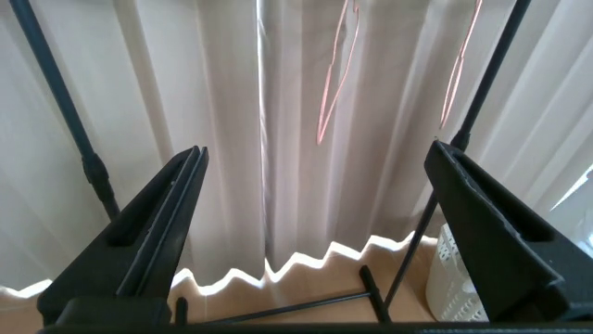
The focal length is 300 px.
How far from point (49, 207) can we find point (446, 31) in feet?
3.897

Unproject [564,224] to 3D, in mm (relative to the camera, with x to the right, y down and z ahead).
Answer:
(1298, 287, 1446)

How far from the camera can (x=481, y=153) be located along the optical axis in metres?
1.092

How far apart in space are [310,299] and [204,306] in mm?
417

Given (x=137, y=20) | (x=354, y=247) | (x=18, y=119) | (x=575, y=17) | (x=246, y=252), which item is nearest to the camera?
(x=137, y=20)

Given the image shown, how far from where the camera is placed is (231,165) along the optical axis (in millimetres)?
900

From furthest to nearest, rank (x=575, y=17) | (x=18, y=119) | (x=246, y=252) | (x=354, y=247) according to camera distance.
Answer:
(x=354, y=247) > (x=246, y=252) > (x=575, y=17) > (x=18, y=119)

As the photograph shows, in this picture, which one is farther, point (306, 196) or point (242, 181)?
point (306, 196)

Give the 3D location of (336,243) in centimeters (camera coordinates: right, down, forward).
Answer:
(19.3, 35.0, 136.6)

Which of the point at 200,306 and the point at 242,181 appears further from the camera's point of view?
the point at 200,306

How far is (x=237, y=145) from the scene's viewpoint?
851 millimetres

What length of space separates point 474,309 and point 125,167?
112.4 centimetres

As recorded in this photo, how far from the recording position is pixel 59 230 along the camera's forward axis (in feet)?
3.037

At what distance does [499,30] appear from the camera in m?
0.796

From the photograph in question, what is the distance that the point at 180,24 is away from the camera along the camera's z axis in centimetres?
63.0

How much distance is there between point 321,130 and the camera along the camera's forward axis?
35.00 inches

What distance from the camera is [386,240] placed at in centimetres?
140.8

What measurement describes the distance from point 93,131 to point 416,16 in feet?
2.702

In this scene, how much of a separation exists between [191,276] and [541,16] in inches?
56.65

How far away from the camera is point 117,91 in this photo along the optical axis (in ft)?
2.269

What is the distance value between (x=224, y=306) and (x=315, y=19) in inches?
41.62

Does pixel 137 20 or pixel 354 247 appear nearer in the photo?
pixel 137 20

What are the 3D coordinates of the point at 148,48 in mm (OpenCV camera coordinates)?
(-299, -240, 626)
